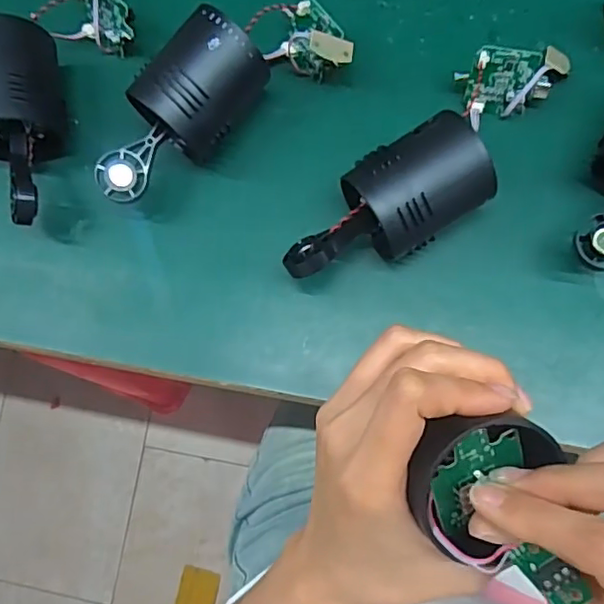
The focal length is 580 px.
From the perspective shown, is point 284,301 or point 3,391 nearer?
point 284,301

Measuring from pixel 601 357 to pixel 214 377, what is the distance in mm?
220

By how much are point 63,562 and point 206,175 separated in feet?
3.23

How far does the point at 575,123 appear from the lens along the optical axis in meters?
0.35

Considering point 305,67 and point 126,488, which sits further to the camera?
point 126,488

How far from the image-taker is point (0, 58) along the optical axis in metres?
0.34

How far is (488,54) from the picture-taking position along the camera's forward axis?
34.2cm

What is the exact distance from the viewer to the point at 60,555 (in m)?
1.07

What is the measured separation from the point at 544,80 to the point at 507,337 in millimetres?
147

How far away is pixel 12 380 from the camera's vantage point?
1.14 metres

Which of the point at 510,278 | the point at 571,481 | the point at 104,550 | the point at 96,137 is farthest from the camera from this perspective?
the point at 104,550

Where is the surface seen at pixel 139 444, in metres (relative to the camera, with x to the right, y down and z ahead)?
(-0.314, 0.276, 1.102)

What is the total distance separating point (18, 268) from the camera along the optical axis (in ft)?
1.23

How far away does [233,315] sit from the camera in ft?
1.17

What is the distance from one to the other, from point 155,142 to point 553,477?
27.4cm

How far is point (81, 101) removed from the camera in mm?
387

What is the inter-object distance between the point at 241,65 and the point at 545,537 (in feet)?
0.91

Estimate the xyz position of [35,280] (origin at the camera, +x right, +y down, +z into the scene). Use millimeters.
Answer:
(-171, -13, 372)

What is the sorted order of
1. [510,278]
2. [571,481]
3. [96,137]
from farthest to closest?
[96,137], [510,278], [571,481]

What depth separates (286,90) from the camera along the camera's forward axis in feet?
1.24

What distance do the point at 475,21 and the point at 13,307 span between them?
0.34 m

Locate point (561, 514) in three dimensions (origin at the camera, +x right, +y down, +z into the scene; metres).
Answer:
(0.077, 0.064, 0.172)

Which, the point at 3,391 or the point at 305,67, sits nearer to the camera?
the point at 305,67
